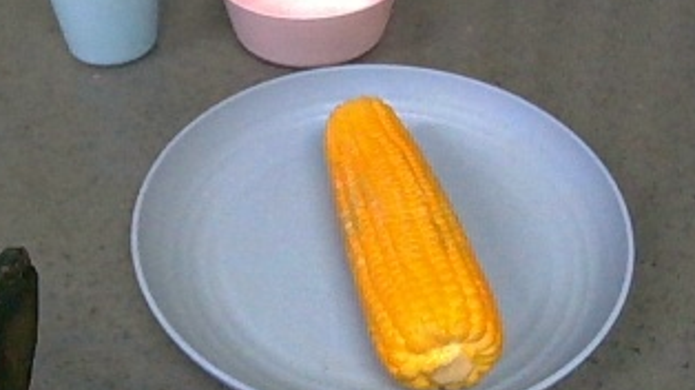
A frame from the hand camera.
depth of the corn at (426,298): 33.1 centimetres
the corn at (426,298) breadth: 4.8 centimetres
